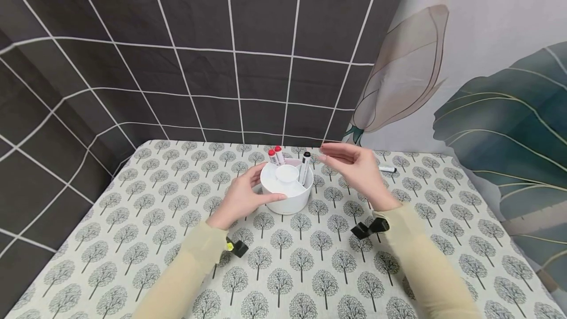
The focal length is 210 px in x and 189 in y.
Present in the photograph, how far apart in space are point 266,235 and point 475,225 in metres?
0.498

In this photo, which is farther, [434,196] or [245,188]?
[434,196]

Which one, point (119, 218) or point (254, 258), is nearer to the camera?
point (254, 258)

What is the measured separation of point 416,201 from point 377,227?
261 millimetres

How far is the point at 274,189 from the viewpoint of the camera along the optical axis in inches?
17.32

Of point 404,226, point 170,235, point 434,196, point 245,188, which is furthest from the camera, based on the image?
point 434,196

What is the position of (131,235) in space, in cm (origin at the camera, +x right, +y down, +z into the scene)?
(-33.3, 18.9, 46.4)

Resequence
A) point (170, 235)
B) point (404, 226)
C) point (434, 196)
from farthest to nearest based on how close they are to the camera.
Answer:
1. point (434, 196)
2. point (170, 235)
3. point (404, 226)

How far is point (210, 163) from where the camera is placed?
0.618 metres

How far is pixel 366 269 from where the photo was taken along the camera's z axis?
428 millimetres

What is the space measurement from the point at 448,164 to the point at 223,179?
2.185ft

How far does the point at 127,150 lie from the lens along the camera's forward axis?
65.5cm

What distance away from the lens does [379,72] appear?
49.1cm

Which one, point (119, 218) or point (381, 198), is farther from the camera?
point (119, 218)

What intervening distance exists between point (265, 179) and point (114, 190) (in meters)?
0.410

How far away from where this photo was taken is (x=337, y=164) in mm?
389

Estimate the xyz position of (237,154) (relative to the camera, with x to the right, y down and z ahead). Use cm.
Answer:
(-13.3, -1.8, 64.7)

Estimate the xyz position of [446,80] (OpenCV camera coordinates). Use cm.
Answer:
(37.3, -19.8, 46.8)

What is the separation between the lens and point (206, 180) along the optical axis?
0.575 metres

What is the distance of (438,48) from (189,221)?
0.677 metres

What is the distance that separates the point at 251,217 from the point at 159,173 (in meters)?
0.301

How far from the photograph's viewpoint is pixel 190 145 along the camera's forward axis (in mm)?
661

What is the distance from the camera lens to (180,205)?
20.41 inches
